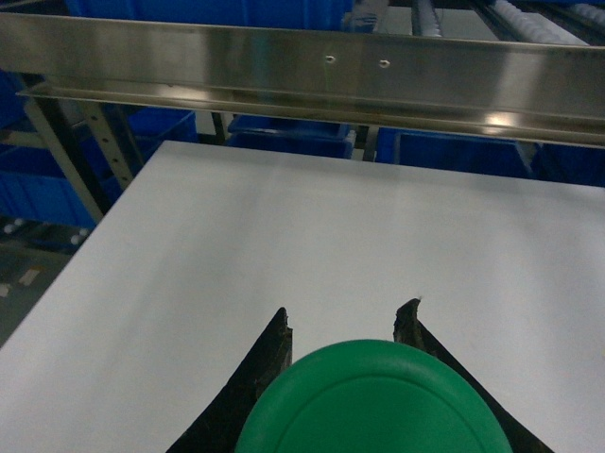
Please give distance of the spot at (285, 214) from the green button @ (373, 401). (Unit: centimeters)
41.0 cm
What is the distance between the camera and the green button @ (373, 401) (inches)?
2.4 in
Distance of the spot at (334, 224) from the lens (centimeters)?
45.3 cm
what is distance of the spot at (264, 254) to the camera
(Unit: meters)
0.423 m
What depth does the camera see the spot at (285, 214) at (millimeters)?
465 mm
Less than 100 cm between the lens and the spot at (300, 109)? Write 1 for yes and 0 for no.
1
